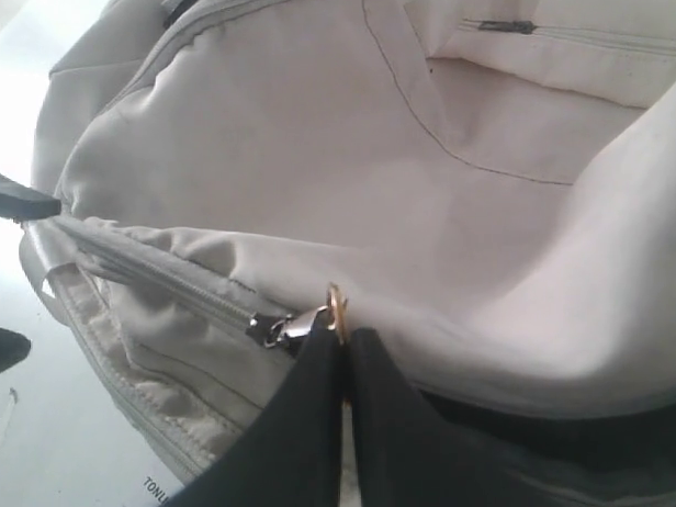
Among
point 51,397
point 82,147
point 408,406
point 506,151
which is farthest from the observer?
point 51,397

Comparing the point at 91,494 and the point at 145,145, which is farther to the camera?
the point at 91,494

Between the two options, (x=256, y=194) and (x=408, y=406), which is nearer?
(x=408, y=406)

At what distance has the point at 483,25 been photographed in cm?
34.8

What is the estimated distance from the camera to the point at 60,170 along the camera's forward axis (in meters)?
0.280

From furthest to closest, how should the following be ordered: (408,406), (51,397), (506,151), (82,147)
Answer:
(51,397) → (506,151) → (82,147) → (408,406)

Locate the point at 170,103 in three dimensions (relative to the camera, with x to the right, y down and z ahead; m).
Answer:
(-0.079, -0.071, 0.254)

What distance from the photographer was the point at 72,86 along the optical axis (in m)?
0.285

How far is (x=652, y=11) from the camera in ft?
0.991

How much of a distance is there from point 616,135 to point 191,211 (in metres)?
0.228

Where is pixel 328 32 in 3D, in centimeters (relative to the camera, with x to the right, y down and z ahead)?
(-0.6, -13.1, 31.6)

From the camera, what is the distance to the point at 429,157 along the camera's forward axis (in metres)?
0.329

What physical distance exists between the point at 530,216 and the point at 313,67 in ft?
0.484

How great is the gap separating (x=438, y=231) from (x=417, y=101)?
0.089 metres

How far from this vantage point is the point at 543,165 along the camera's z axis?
0.303 meters

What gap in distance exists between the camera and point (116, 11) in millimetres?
290

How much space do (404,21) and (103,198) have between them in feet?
0.668

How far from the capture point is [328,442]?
0.080 metres

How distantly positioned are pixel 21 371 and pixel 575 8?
1.567 feet

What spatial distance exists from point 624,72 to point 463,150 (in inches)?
3.74

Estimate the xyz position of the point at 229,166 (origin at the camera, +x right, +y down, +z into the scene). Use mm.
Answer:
(-57, -46, 282)

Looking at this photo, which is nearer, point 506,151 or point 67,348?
point 506,151

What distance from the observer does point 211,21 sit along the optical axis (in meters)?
0.262
